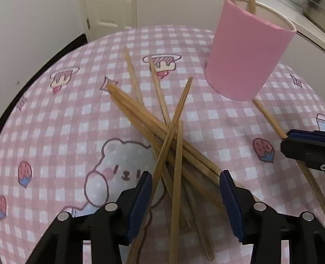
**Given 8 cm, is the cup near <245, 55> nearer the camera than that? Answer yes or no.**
No.

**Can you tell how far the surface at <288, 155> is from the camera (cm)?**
10.1 cm.

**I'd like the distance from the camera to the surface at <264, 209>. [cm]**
6.6 cm.

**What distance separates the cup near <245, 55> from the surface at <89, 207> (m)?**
0.203 m.

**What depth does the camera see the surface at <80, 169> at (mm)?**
151 mm.

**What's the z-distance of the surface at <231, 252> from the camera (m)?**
0.113 m.

